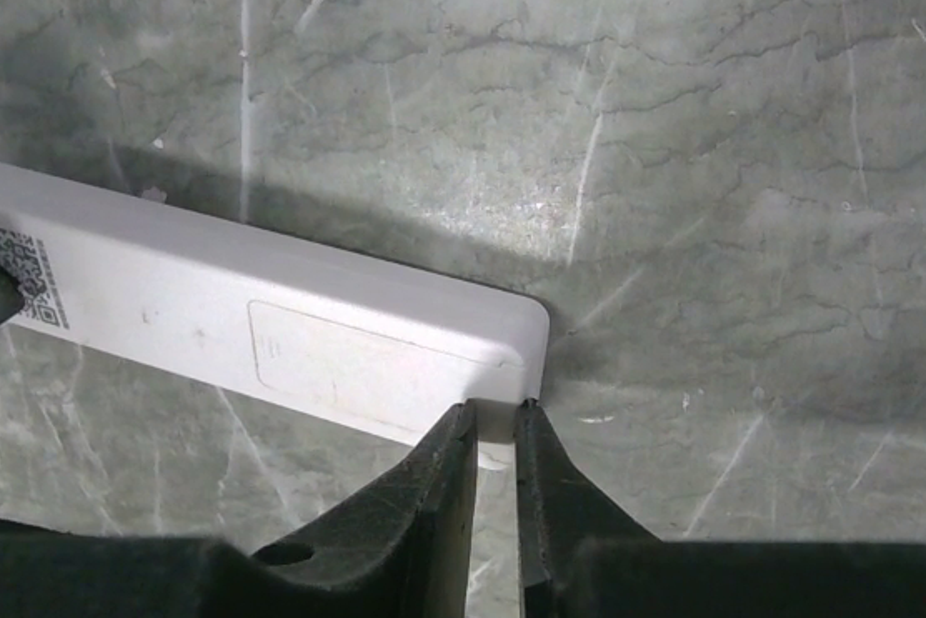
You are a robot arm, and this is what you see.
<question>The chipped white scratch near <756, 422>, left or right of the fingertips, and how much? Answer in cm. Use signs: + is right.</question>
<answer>5.5</answer>
